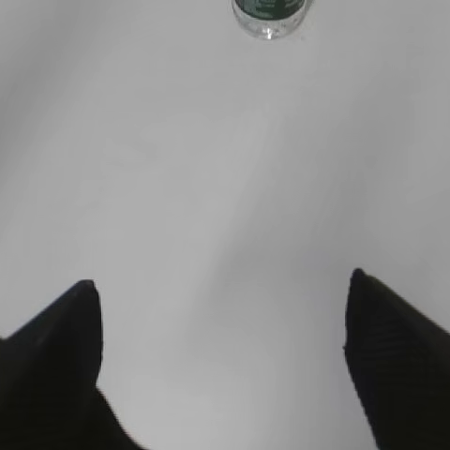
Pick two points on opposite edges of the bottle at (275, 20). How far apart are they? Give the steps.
Actual span ≈ 5.4 cm
Edge pixels: (238, 20), (301, 20)
Span in pixels = 301 − 238 = 63 px
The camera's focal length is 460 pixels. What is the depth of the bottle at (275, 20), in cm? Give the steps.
Depth = focal length × actual span / span in pixels = 460 × 5.4 / 63 = 39.4 cm
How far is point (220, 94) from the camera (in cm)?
38.0
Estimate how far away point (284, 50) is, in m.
0.39
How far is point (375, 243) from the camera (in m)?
0.34
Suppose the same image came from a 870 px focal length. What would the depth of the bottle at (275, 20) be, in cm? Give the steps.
Depth = focal length × actual span / span in pixels = 870 × 5.4 / 63 = 74.6 cm
